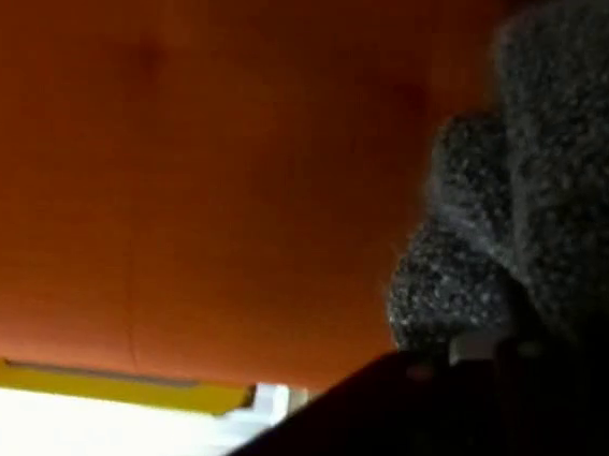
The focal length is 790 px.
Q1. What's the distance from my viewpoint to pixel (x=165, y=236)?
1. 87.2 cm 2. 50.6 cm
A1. 2

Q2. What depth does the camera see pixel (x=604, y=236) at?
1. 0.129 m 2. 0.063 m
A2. 1

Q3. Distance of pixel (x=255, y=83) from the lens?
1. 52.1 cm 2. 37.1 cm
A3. 1

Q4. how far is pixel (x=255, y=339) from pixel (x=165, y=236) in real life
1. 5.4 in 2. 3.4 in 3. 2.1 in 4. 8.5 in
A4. 2

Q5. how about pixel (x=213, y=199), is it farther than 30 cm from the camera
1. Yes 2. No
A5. 1

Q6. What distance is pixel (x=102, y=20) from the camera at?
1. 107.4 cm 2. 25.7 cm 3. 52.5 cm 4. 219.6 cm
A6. 3

